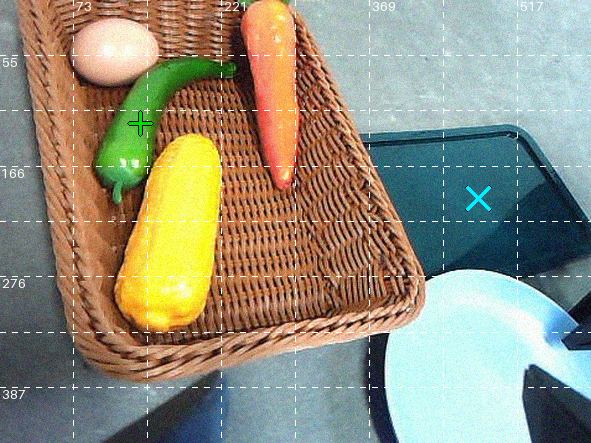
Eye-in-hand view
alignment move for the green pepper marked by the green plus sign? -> 15.0 centimetres to the left and 2.0 centimetres up
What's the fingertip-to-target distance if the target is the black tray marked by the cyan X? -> 41.6 centimetres
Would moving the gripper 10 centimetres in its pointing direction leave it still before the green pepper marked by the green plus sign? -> yes
